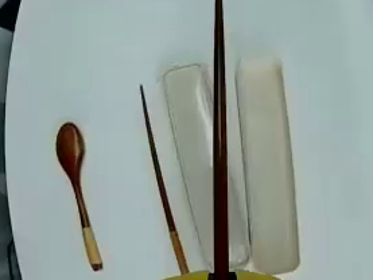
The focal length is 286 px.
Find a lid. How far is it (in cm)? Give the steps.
Pixel: (267, 162)
Edge pixels: (243, 169), (292, 165)
Apparent span = √((292 − 243)² + (169 − 165)²) = 49 px
True span ≈ 5.3 cm
Distance from the camera = focal length × true span / apparent span = 286 × 5.3 / 49 = 30.9 cm
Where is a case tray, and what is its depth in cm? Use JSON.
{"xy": [189, 147], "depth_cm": 32.1}
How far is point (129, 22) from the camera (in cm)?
34.2
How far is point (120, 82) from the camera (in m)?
0.333
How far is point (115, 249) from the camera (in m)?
0.312
